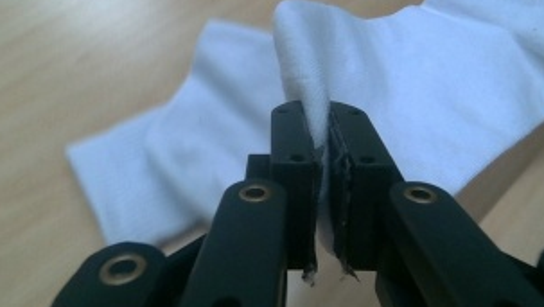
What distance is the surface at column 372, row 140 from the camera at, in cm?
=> 9
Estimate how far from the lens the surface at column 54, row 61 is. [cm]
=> 24
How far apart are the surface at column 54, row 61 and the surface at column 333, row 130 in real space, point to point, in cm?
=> 20
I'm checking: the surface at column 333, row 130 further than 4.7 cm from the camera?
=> Yes
